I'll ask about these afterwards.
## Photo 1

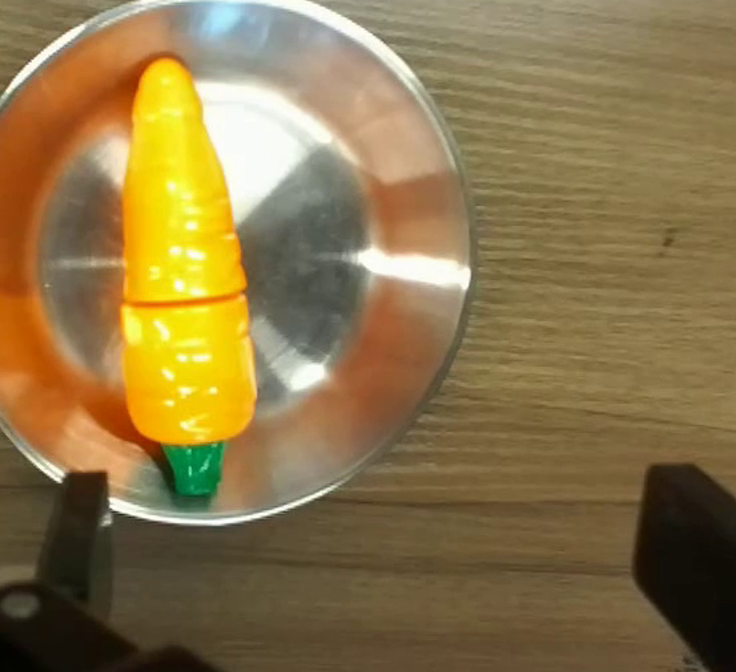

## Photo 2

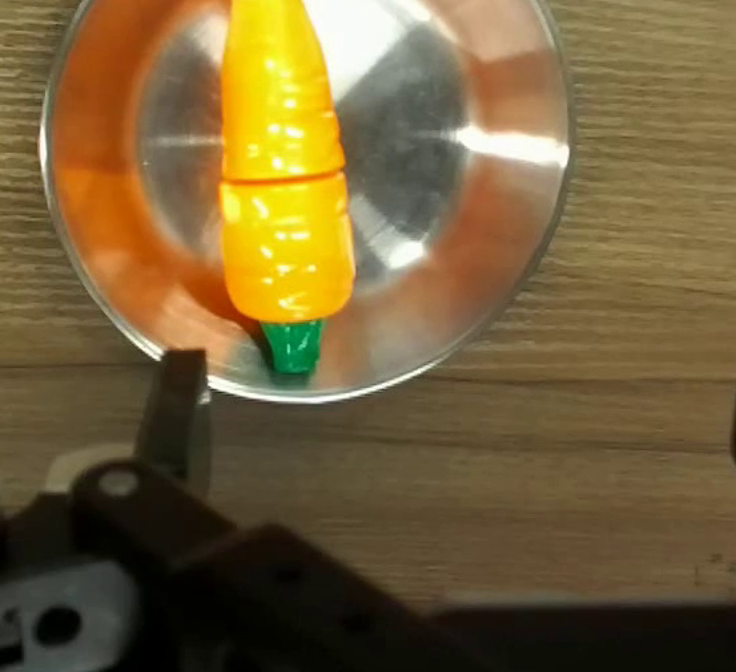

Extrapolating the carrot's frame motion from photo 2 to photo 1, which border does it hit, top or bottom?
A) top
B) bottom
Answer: B) bottom
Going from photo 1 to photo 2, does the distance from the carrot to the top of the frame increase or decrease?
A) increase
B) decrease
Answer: B) decrease
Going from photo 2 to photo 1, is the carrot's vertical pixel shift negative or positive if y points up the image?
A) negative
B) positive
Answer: A) negative
